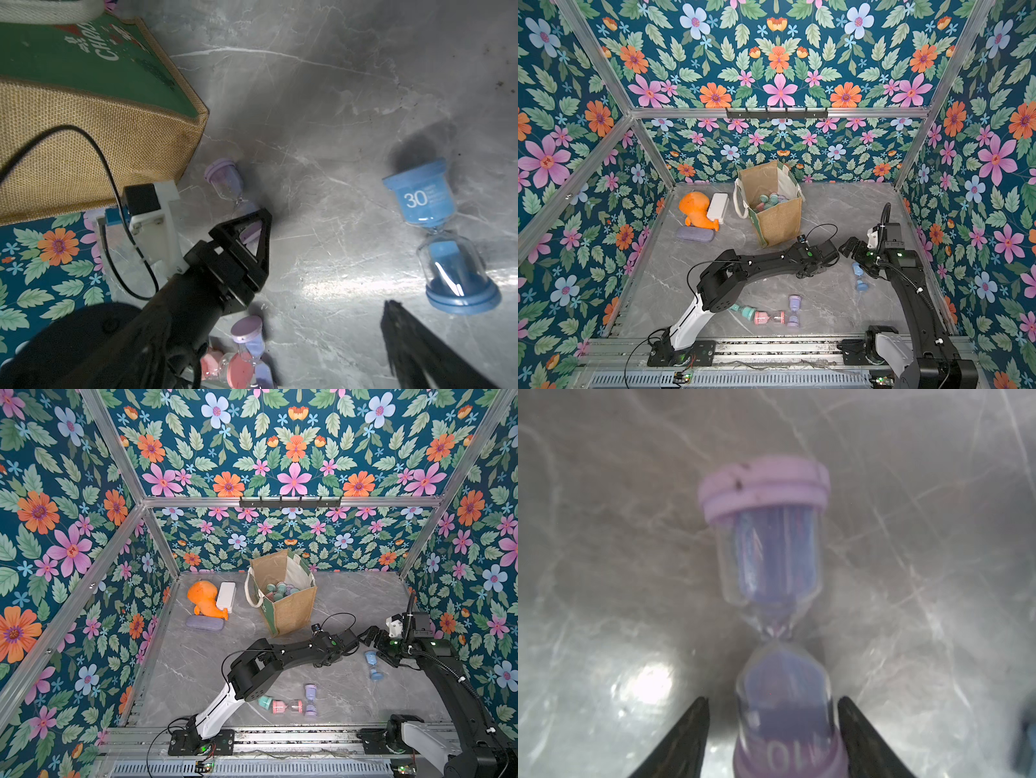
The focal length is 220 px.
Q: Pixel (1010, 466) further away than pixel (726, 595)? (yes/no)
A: yes
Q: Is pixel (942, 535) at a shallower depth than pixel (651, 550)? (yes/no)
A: no
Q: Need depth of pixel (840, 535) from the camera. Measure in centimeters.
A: 10 cm, roughly.
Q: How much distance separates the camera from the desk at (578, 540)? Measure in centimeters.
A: Approximately 8 cm.
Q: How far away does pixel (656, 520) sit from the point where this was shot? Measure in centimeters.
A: Approximately 9 cm.
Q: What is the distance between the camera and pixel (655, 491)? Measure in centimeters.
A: 9 cm, roughly.
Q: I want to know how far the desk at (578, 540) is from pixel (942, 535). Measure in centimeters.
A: Close to 17 cm.
